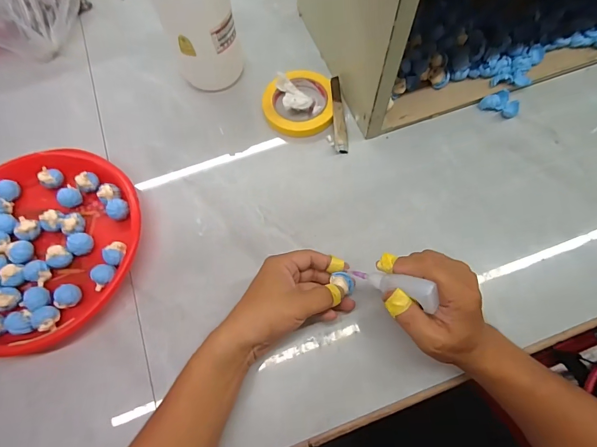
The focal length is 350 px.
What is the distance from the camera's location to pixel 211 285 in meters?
0.427

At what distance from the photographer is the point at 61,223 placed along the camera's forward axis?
0.435 metres

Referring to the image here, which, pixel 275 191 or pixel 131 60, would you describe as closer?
pixel 275 191

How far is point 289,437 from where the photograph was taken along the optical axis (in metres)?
0.364

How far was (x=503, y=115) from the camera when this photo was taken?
19.67 inches

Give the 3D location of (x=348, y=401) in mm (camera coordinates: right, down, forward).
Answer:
(54, 193, 377)

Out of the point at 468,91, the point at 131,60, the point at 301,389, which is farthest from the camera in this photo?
the point at 131,60

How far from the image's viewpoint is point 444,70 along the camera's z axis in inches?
19.54

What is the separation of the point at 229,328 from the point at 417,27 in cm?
49.4

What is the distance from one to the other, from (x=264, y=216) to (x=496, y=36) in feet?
1.419

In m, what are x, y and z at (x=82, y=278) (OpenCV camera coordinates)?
(-0.266, 0.068, 0.431)

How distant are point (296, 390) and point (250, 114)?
1.285 ft

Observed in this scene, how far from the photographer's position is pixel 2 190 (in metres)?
0.457

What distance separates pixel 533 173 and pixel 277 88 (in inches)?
14.65

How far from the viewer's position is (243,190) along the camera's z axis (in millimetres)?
478

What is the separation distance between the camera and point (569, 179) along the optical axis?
468 mm

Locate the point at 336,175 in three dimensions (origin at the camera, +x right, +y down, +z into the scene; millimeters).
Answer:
(51, -65, 480)

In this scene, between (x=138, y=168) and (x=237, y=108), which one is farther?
(x=237, y=108)

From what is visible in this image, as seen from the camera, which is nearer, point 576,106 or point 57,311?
point 57,311

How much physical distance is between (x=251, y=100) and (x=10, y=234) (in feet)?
1.206

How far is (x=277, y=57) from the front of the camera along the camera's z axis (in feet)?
1.866

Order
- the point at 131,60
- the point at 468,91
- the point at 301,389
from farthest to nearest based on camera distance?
the point at 131,60
the point at 468,91
the point at 301,389

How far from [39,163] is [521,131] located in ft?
2.160
